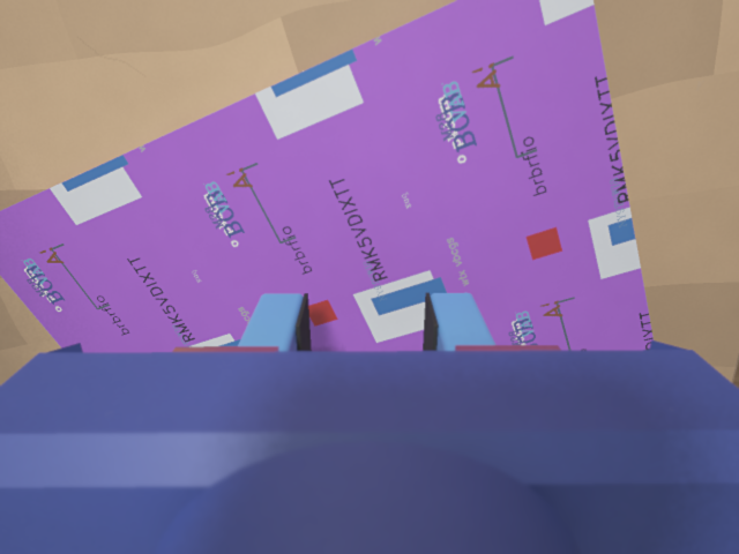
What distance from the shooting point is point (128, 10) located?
14.1cm

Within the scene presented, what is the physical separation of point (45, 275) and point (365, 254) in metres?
0.118

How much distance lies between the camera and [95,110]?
15.5 cm

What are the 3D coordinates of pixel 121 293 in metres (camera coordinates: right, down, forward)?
(-0.091, 0.006, 0.175)

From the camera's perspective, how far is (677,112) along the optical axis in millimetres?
140

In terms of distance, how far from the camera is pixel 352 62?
13.1cm

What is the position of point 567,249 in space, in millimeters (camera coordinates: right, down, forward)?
(63, -9, 152)

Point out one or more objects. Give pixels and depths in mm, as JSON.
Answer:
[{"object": "book", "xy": [361, 201], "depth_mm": 150}]

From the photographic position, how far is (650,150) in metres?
0.146

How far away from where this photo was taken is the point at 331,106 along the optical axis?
137 mm

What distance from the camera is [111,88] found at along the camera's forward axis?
152mm

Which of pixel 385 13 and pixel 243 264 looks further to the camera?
pixel 243 264

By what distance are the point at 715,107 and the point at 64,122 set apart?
0.203 m

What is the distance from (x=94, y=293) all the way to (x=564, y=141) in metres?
0.169

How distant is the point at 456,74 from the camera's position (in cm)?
13.0

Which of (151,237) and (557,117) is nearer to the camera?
(557,117)

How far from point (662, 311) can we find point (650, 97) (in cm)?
7.6
